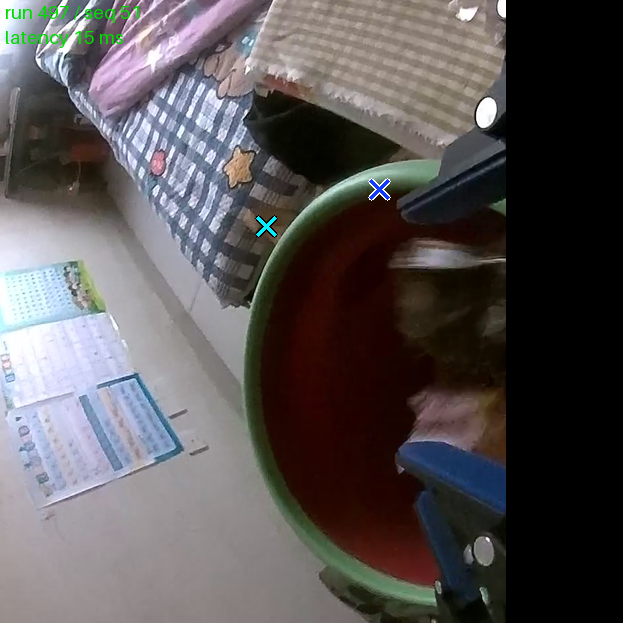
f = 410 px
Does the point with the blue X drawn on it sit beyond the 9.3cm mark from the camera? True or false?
True
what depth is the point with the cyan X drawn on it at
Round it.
Approximately 77cm
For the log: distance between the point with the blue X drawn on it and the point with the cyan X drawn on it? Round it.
Approximately 61cm
